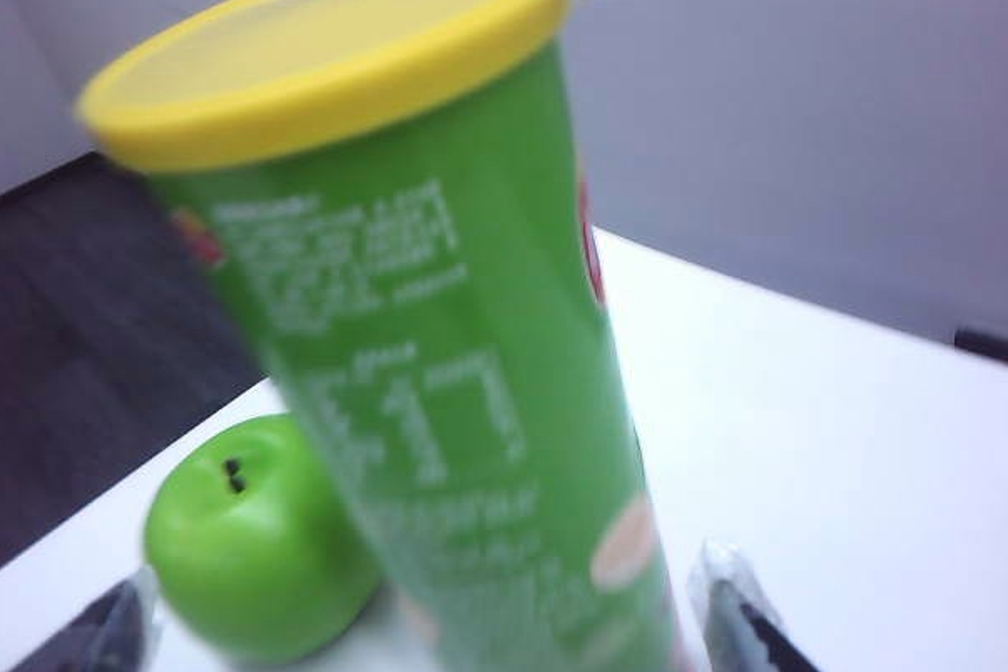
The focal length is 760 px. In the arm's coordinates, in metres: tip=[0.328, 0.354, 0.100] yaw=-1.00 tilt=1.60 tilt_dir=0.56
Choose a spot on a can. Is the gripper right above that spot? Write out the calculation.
Can: pixel (442, 355)
Where the gripper would land: below the picture
Gap right in the picture: about 0.006 m
Gap up in the picture: about 0.030 m
Picture right, in the arm's axes = (cos(yaw), sin(yaw)) = (cos(-1.00), sin(-1.00)) = (0.540, -0.841)
Picture up, in the arm's axes = (-sin(yaw), cos(yaw)) = (0.841, 0.540)
Move = gap right * picture right + gap up * picture up = 0.006 * (0.540, -0.841) + 0.030 * (0.841, 0.540) = (0.028, 0.011) m
Target = tip + move = (0.328, 0.354) + (0.028, 0.011) = (0.356, 0.365) m
Distance to move = sqrt(0.028^2 + 0.011^2) = 0.030 m
Lined up (within 0.02 m)? 0.030 >= 0.02, so no
